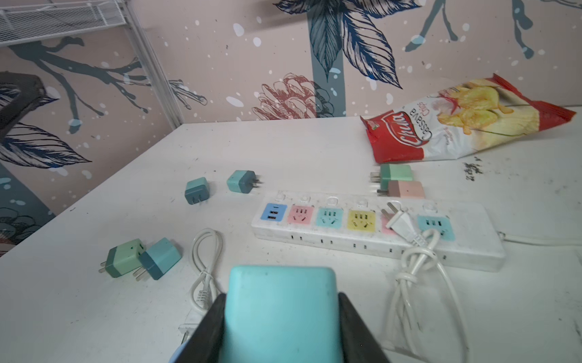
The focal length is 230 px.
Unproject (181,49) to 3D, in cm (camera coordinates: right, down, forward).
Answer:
(-35.8, -40.4, 71.3)

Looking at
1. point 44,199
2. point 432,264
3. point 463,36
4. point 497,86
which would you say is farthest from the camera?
point 44,199

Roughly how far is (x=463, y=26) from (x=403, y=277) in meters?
0.535

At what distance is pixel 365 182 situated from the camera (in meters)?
0.413

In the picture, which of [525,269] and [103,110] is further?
[103,110]

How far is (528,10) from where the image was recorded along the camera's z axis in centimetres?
44.7

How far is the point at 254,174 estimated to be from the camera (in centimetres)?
45.7

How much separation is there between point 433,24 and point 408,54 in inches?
2.66

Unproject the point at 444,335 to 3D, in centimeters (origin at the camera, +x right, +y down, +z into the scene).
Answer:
(14.6, 13.7, 22.9)

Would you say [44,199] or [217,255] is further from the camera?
[44,199]

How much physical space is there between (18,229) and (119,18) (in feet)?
1.858

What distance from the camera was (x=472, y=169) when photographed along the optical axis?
389 mm

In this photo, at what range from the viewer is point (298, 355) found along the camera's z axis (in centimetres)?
7.3

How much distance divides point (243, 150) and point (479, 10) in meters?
0.576

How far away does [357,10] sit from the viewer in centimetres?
52.9

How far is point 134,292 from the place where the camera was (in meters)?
0.321

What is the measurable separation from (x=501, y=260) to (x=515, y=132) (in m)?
0.247

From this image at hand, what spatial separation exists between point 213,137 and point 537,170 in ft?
2.298

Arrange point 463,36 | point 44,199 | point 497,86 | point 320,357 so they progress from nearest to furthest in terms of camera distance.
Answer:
1. point 320,357
2. point 497,86
3. point 463,36
4. point 44,199

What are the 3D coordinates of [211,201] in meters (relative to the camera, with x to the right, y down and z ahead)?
(-0.158, 0.037, 0.448)

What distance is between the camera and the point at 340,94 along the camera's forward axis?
646mm

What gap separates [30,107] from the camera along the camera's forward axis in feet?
0.548
